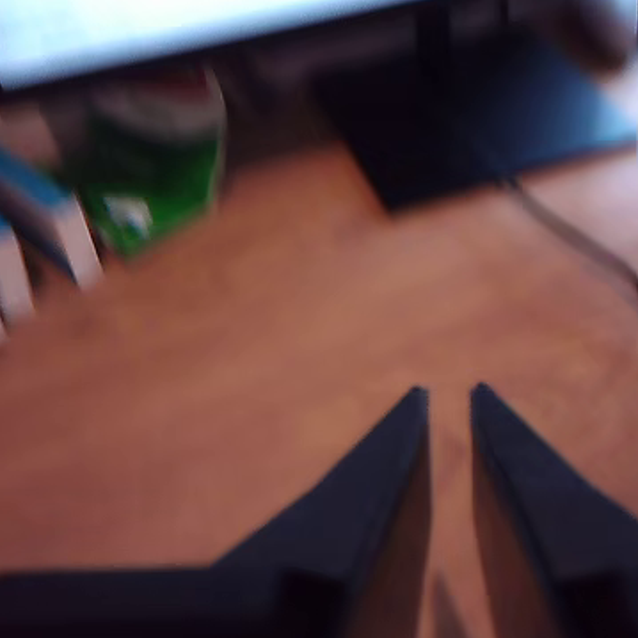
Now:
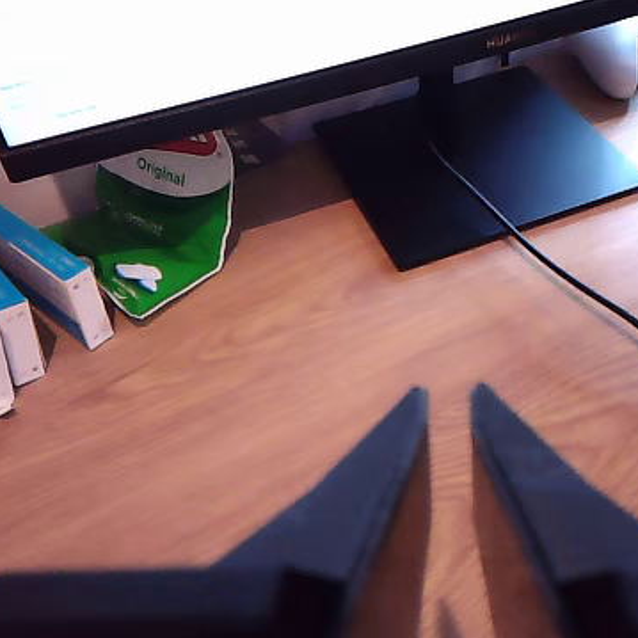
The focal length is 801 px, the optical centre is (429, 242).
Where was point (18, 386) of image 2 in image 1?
[5, 316]
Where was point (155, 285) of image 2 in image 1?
[144, 222]
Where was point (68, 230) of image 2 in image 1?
[59, 169]
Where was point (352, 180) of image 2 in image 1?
[345, 127]
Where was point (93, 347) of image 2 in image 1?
[80, 279]
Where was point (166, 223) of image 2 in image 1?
[156, 162]
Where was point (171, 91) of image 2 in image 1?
[162, 22]
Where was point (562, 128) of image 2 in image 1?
[558, 81]
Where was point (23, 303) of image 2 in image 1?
[13, 240]
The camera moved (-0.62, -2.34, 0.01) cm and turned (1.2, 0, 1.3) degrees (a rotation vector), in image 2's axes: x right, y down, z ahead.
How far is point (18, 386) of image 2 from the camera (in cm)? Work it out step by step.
Same point in image 1: (5, 316)
Lens distortion: small
With the camera's turn undone = (5, 316) rotated by (-1.2, 0, -1.3) degrees = (6, 343)
Shift in y = 343 - 386 = -43 px
Pixels from centre = 343 - 242 = 101 px
Depth = (focal length * move down - pixels from centre * move ahead) / shift = (801 * (-2.34) - 101 * 0.01) / (-43) = (-1874.34 - 1.01) / (-43) = -1875.35 / (-43) = 43.6 cm
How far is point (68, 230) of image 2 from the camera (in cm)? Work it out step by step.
Same point in image 1: (59, 169)
Lens distortion: small
With the camera's turn undone = (59, 169) rotated by (-1.2, 0, -1.3) degrees = (58, 194)
Shift in y = 194 - 230 = -36 px
Pixels from centre = 194 - 242 = -48 px
Depth = (focal length * move down - pixels from centre * move ahead) / shift = (801 * (-2.34) - (-48) * 0.01) / (-36) = (-1874.34 - (-0.48)) / (-36) = -1873.86 / (-36) = 52.1 cm
